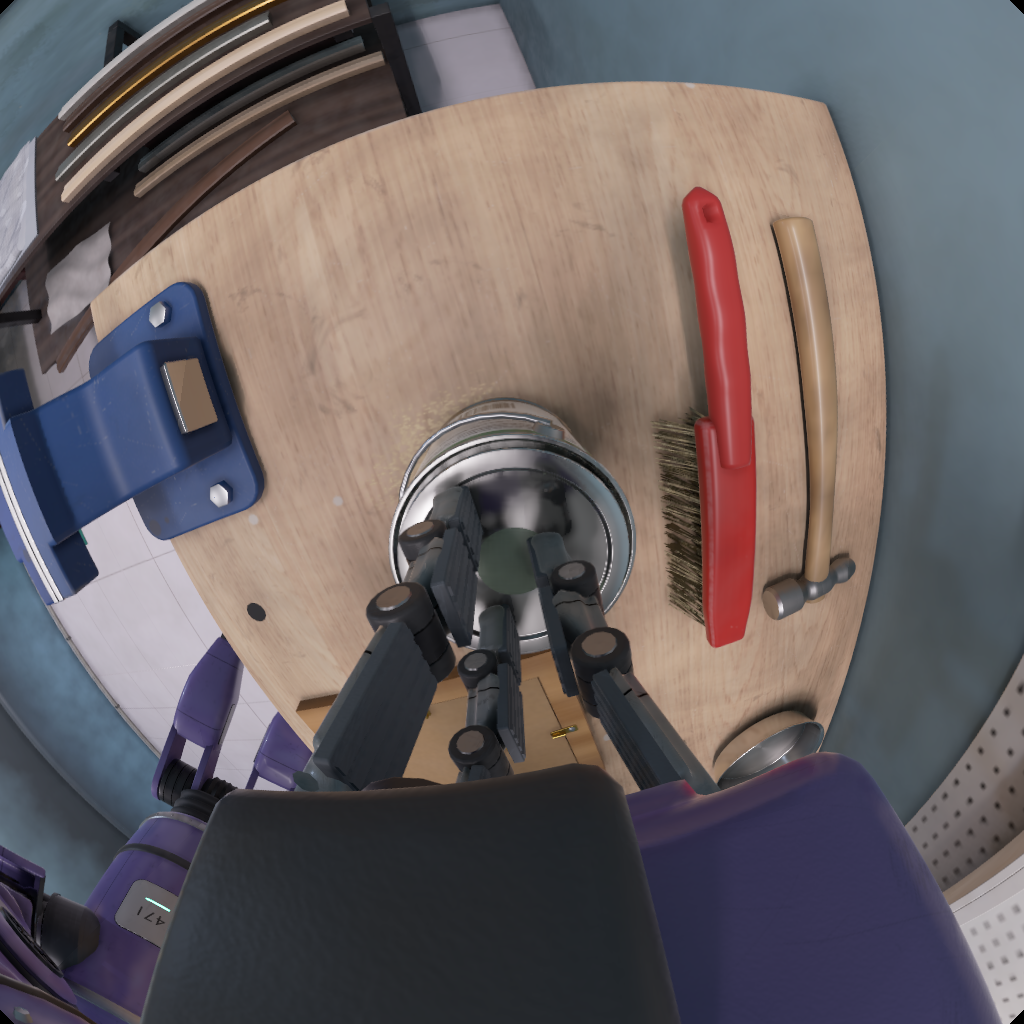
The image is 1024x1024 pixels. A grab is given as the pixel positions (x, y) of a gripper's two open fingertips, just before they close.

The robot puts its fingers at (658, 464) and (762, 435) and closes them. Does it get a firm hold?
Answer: Yes

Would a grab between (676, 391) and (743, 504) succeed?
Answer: No

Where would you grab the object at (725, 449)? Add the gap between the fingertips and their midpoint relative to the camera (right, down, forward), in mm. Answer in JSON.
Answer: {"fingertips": [[654, 476], [767, 462]], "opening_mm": 81, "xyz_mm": [122, -26, 238]}

